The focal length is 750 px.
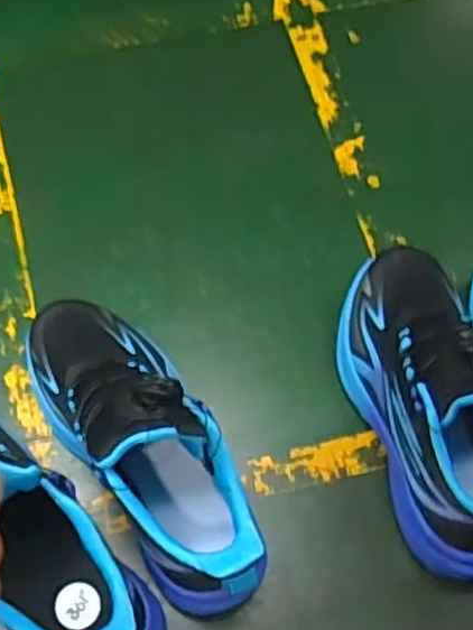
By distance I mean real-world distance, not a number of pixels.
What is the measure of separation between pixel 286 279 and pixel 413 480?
195 mm

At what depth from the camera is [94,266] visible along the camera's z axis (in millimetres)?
596

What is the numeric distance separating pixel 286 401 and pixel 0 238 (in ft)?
0.854

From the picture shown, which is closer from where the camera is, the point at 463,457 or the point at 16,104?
the point at 463,457

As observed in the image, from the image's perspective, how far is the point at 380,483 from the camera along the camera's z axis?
0.525m

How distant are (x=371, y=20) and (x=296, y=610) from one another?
0.543 meters

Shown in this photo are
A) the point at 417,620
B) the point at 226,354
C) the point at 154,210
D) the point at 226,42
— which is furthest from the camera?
the point at 226,42

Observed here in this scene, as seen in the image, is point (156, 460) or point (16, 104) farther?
point (16, 104)

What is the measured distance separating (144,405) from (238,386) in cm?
15.0

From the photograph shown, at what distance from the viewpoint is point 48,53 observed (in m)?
0.700

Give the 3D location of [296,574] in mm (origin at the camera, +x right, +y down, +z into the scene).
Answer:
(41, 174, 492)

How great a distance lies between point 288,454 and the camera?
0.532 metres

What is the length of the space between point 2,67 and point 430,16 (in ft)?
1.304

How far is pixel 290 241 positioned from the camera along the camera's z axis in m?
0.621

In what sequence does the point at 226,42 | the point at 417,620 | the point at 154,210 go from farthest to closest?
the point at 226,42
the point at 154,210
the point at 417,620

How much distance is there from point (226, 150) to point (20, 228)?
187 millimetres

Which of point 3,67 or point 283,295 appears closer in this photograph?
point 283,295

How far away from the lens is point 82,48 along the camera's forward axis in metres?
0.707

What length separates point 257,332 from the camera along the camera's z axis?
1.884 ft

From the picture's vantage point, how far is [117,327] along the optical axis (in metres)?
0.522

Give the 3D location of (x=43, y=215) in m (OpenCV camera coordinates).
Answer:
(-0.156, -0.078, 0.614)

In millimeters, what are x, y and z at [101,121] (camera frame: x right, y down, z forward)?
(-116, -163, 666)

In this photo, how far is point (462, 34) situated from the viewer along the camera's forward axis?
0.755 metres
